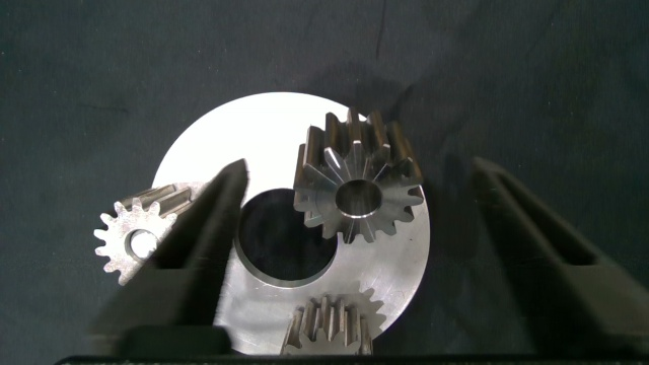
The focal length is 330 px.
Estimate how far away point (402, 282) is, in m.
0.16
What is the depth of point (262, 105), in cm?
14.3
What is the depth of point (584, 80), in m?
0.14
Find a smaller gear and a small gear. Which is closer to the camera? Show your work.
Smaller gear: at (328, 331), depth ~ 14.6 cm
Small gear: at (359, 177), depth ~ 10.9 cm
Compare the depths: 10.9 < 14.6
Answer: small gear
